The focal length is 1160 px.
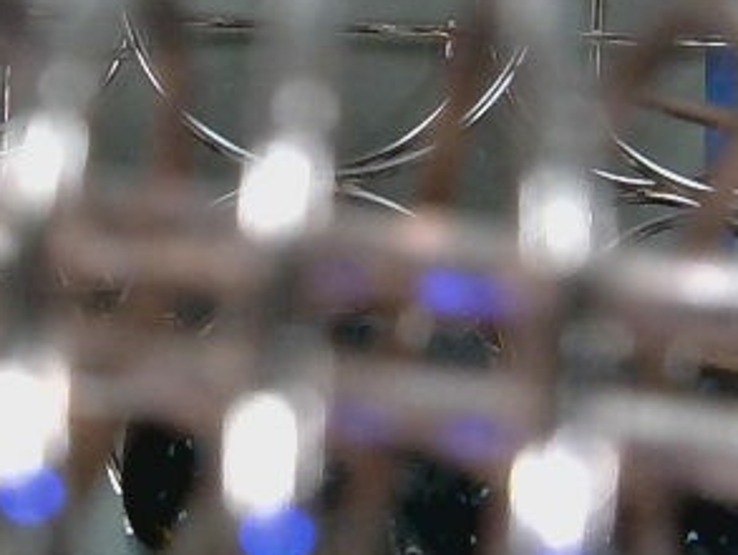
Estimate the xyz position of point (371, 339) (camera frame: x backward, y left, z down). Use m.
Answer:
(-0.132, 0.000, 0.007)

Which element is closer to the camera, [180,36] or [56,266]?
[56,266]

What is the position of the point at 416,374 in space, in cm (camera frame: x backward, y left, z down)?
(-11.4, -0.5, 0.9)

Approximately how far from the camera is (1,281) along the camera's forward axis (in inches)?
4.54

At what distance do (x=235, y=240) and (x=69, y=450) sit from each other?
0.086 feet

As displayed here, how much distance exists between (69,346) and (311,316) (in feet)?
0.080

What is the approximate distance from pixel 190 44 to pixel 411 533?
228 millimetres

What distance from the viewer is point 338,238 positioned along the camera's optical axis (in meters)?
0.109

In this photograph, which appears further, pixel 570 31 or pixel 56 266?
pixel 570 31

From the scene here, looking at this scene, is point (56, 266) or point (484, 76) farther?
point (484, 76)

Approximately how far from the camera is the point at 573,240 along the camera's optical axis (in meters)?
0.111

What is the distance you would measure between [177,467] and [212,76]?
6.90 inches

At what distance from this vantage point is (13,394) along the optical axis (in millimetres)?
110

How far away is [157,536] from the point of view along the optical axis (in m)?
0.197

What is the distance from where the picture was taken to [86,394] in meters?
0.117

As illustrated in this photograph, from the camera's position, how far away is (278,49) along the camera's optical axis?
34.1 centimetres

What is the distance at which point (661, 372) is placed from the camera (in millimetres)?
121

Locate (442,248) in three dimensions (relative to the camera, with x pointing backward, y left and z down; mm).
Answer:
(-110, -7, -3)

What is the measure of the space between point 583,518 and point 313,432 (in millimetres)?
21

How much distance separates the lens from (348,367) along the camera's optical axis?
0.378 ft
